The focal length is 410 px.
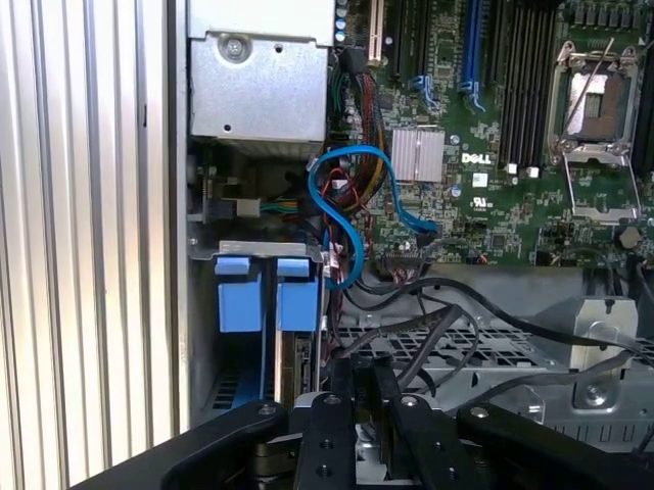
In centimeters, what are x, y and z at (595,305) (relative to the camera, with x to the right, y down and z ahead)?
(19.5, 4.0, 29.1)

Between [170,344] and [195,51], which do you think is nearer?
[195,51]

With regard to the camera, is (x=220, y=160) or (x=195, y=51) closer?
(x=195, y=51)

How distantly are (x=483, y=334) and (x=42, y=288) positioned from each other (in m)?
0.387

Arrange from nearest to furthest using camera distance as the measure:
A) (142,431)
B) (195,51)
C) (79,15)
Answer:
1. (195,51)
2. (79,15)
3. (142,431)

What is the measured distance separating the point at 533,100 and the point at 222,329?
12.44 inches

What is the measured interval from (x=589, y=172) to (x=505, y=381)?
0.710 feet

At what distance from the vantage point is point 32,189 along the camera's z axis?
330 mm

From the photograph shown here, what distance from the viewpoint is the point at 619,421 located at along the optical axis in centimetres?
30.7

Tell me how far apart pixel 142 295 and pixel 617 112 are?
0.447 meters

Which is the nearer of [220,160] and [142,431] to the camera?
[220,160]

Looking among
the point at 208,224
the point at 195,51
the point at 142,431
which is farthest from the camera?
the point at 142,431

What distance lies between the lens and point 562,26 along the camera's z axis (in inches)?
13.27

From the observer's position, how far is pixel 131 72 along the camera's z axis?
32.7 centimetres

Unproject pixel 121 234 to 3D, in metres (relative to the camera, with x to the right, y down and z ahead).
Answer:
(-0.174, -0.014, 0.343)

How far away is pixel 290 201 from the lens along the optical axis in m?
0.284

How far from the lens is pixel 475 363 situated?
0.297 m

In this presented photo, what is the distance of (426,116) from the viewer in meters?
0.335

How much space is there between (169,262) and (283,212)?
132 mm

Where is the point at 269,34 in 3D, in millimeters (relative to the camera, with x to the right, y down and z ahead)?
(-26, -98, 182)

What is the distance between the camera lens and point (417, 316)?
0.376m

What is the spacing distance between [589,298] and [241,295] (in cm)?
25.0

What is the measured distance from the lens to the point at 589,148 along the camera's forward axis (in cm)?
34.9
